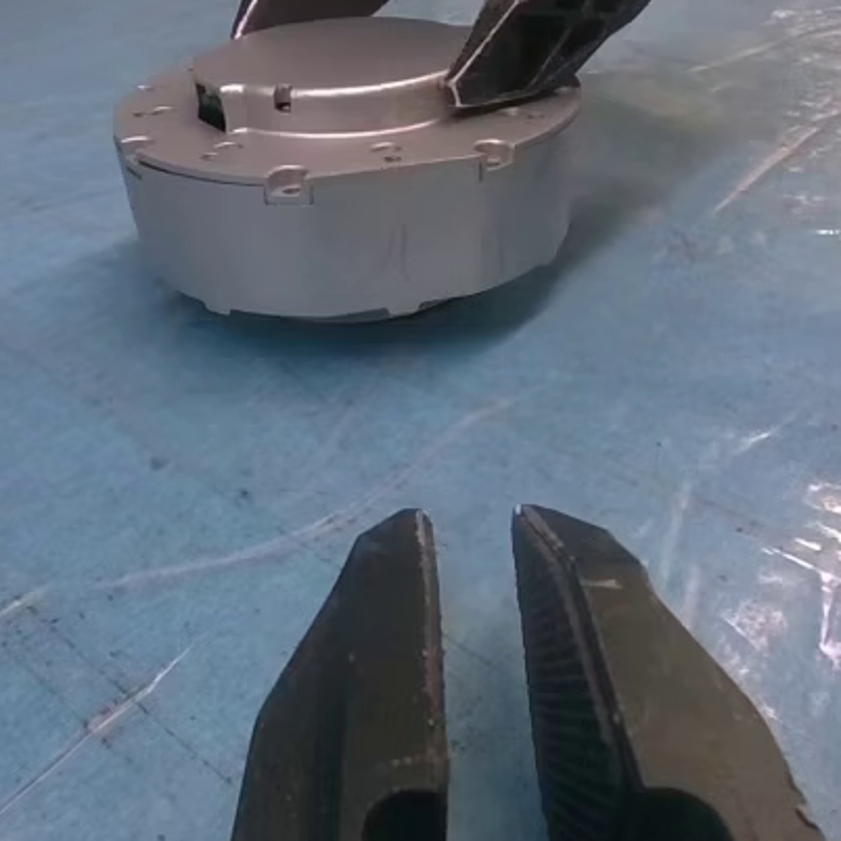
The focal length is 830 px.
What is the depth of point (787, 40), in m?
0.341
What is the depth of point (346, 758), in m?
0.061
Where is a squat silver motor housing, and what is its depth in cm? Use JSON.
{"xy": [308, 180], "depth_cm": 13.5}
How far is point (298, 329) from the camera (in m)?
0.172
